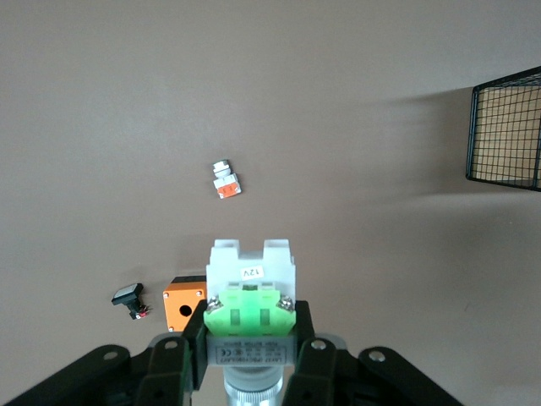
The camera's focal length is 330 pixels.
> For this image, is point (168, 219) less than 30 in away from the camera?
yes
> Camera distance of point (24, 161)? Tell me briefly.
It's 22.9 in away.
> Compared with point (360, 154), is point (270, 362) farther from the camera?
no
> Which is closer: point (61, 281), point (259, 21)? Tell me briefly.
The closer one is point (259, 21).
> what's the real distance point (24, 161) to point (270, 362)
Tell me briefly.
They're about 25.5 in apart.
